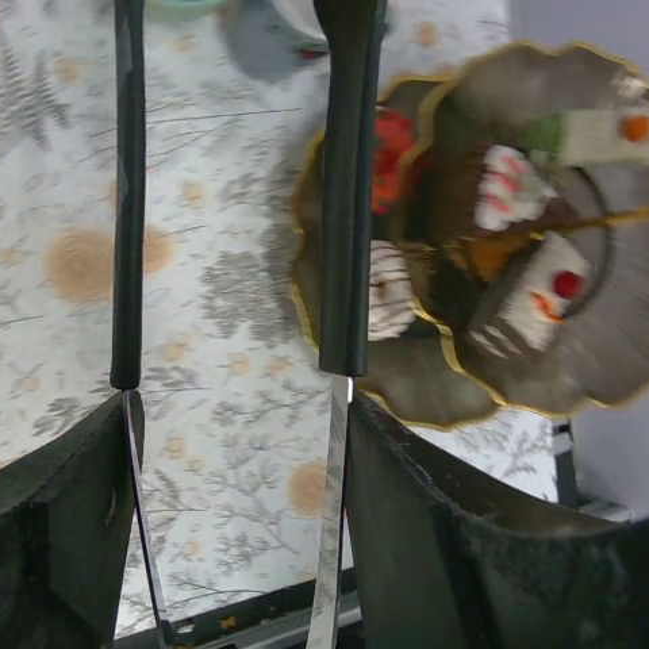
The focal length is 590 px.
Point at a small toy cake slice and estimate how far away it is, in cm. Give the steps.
Position in the image: (522, 307)
Endpoints: (496, 354), (565, 238)
Apparent size = sqrt((565 - 496)**2 + (354 - 238)**2) = 135 px
True size ~ 6.9 cm
Depth = focal length * true size / apparent size = 590 * 6.9 / 135 = 30.2 cm
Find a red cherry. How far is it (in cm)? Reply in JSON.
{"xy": [565, 283], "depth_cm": 28.0}
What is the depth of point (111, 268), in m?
0.371
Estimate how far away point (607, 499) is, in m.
0.545
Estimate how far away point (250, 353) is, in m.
0.400
